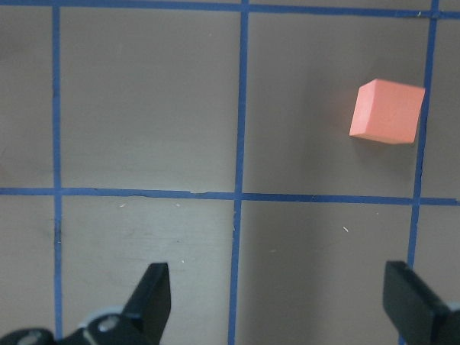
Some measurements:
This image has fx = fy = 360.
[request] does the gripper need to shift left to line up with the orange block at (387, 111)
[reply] no
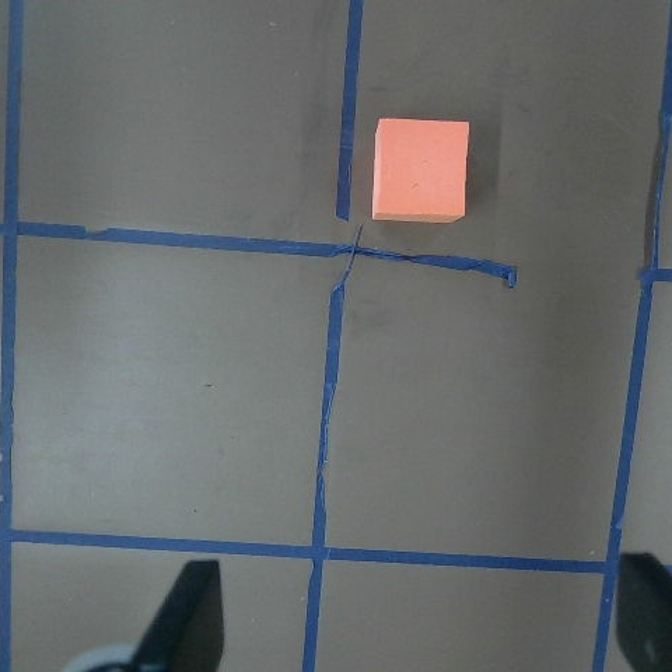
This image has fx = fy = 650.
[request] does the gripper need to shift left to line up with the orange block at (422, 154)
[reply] no
